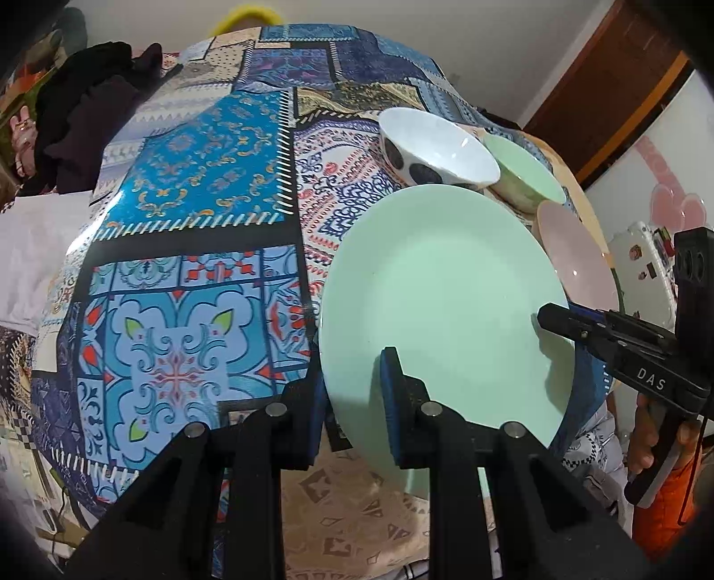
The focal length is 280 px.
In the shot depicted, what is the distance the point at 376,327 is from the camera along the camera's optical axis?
0.427 ft

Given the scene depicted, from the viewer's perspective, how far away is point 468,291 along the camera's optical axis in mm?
156

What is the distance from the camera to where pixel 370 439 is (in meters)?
0.102

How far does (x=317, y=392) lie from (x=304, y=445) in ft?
0.080

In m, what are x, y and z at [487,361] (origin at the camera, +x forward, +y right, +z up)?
(0.142, 0.075, -0.042)

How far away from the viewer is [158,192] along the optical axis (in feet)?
0.635

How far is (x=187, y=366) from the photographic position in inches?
5.68

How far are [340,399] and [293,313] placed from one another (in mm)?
81

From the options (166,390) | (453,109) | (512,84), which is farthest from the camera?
(512,84)

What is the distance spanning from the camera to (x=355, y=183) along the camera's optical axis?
23.1cm

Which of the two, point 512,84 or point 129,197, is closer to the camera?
point 129,197

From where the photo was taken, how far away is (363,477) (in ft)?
0.422

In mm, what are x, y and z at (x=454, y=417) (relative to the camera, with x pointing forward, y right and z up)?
(73, 29, -39)

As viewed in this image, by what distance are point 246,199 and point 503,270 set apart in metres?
0.210

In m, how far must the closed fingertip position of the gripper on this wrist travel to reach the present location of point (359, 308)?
0.026

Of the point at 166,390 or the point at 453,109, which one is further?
the point at 453,109

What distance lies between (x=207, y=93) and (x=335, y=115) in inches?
9.91

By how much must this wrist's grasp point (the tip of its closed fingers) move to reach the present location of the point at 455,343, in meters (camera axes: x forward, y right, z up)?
(0.012, 0.054, 0.005)

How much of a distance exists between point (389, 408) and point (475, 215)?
0.138m

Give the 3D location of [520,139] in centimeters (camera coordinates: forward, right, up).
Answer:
(35.0, 27.2, 25.0)

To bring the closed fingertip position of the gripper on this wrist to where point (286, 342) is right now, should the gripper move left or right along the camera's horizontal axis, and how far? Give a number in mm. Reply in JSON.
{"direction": "left", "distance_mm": 44}

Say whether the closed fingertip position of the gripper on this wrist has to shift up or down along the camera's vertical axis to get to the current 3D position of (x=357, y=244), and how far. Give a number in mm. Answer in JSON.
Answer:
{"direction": "up", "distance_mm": 56}

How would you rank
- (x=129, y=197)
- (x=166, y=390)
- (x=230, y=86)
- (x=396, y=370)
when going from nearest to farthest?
(x=396, y=370)
(x=166, y=390)
(x=129, y=197)
(x=230, y=86)

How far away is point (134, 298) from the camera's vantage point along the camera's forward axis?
0.491 ft

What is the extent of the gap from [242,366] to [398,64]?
61.6 centimetres

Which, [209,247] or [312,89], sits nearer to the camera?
[209,247]

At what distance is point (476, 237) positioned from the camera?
16.7 centimetres
